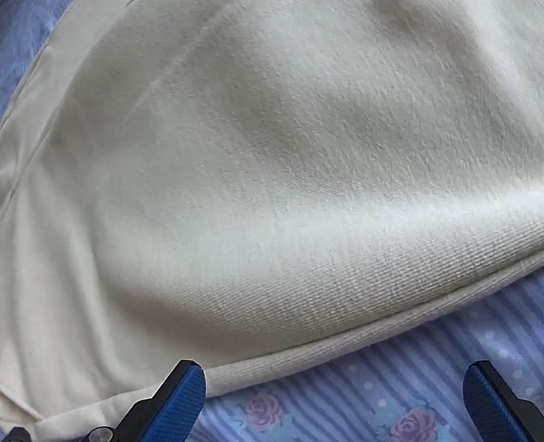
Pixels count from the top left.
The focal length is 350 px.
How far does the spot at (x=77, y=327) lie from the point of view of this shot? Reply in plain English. Seen from the camera, the spot at (x=77, y=327) lies at a depth of 20.2 cm.
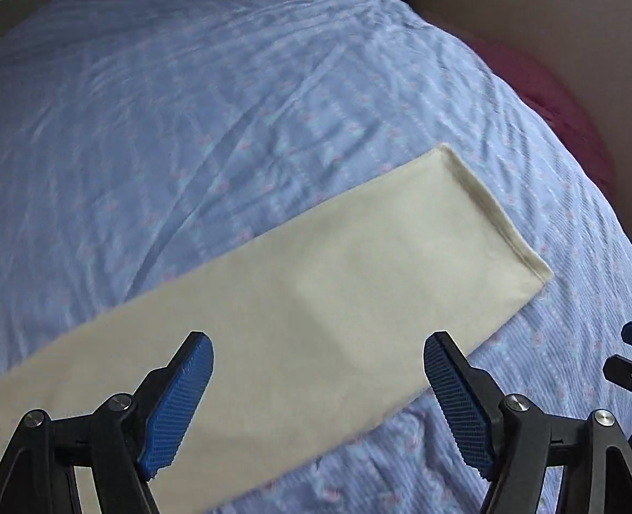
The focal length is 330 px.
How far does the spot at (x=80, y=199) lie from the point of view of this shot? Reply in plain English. Seen from the camera, the spot at (x=80, y=199) lies at a depth of 38.4 cm.
